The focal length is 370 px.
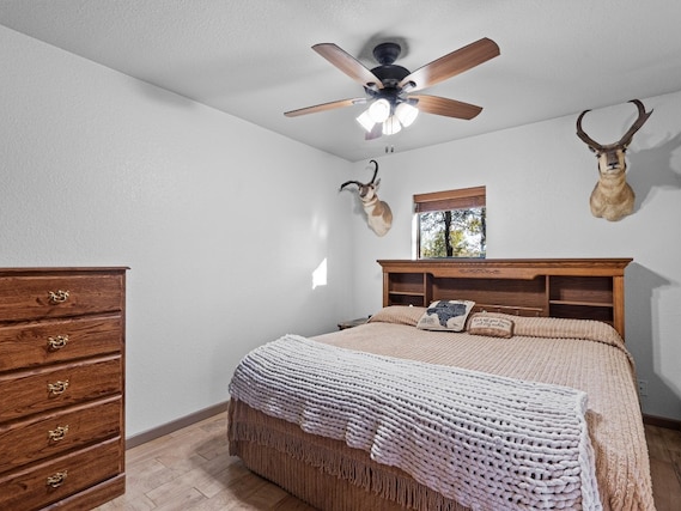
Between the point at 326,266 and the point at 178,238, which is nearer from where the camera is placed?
the point at 178,238

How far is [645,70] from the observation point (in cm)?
261

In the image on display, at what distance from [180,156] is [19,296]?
1.57m

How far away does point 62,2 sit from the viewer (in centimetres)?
183

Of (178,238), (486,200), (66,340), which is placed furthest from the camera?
(486,200)

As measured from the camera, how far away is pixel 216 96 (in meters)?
2.90

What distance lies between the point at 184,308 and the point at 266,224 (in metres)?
1.15

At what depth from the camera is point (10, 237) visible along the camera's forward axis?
2030 millimetres

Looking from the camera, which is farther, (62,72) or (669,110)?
(669,110)

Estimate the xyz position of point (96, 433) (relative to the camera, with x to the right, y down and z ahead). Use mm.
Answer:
(-1327, 969, 1942)

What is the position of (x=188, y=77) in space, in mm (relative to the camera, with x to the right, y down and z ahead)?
(-1088, -1275, 2584)

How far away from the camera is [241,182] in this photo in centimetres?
338

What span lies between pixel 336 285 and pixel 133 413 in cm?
257

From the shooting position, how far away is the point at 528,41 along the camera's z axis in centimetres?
224

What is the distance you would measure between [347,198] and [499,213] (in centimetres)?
182

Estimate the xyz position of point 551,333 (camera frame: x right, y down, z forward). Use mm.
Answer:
(1593, 590, 2868)

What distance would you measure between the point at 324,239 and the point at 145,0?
2.88 m

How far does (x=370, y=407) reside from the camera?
1658mm

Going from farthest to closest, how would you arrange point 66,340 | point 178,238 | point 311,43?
point 178,238 > point 311,43 > point 66,340

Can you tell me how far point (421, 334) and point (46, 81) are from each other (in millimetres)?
3148

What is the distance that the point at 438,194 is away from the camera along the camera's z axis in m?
4.16

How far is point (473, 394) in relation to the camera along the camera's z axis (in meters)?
1.58
